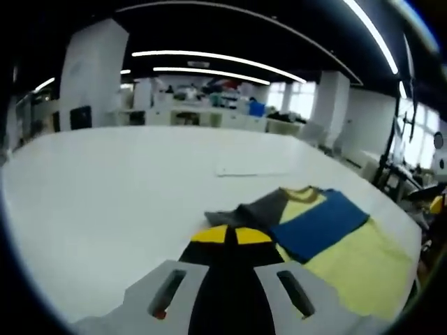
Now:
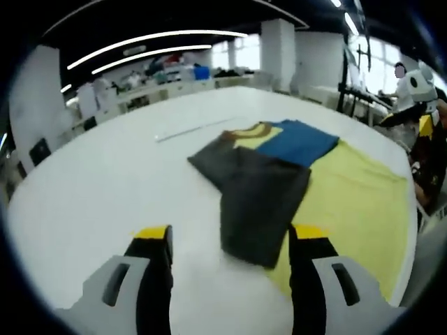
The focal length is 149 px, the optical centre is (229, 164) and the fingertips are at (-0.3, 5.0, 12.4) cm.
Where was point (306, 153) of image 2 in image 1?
[340, 226]
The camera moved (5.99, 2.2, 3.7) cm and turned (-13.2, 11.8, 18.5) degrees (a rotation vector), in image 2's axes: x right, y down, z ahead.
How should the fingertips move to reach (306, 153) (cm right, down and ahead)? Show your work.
Match in image 1: (340, 226)
Lens distortion: too large to triangulate
Estimated depth ≈ 26.2 cm
Right of the camera ≈ 14.9 cm
Down from the camera ≈ -2.2 cm
From the fingertips = (right, down, depth) − fingertips = (14.9, -2.2, 26.2) − (-0.3, 5.0, 12.4) = (15.2, -7.2, 13.8) cm
Would closing now pinch that exact spot? no
